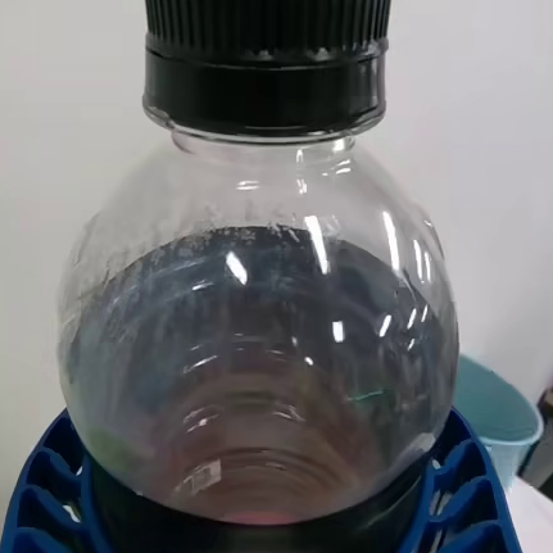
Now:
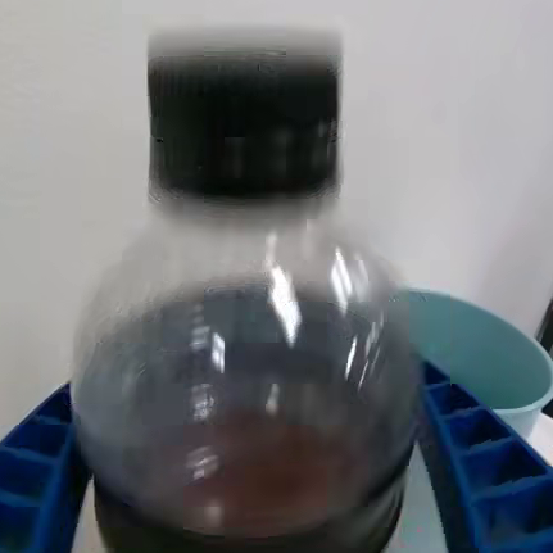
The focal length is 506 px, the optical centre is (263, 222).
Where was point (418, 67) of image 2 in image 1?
[455, 157]
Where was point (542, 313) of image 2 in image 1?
[537, 398]
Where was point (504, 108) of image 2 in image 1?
[520, 200]
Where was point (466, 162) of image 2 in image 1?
[483, 240]
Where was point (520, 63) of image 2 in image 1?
[536, 164]
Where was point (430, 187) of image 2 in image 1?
[452, 257]
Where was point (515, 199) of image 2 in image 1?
[521, 281]
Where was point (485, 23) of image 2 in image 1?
[511, 130]
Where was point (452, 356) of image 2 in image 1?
[456, 403]
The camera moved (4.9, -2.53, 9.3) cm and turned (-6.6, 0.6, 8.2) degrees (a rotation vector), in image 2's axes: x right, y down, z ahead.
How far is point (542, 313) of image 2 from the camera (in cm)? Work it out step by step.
Match in image 1: (537, 398)
Lens distortion: small
Corrected for the turn = (537, 398) rotated by (6.6, -0.6, -8.2) degrees = (540, 296)
Disparity in y = 296 − 313 = -17 px
Pixels from centre = 296 − 222 = 74 px
Depth = (focal length × move down − pixels from centre × move ahead) ÷ disparity = (506 × (-2.53) − 74 × 9.3) ÷ (-17) = (-1280.18 − 688.2) ÷ (-17) = -1968.38 ÷ (-17) = 115.8 cm
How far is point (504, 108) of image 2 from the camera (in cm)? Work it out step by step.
Match in image 1: (520, 200)
Lens distortion: small
Corrected for the turn = (520, 200) rotated by (6.6, -0.6, -8.2) degrees = (507, 105)
Disparity in x = 507 − 504 = 3 px, too small to triangulate
Depth ≈ 57.0 cm
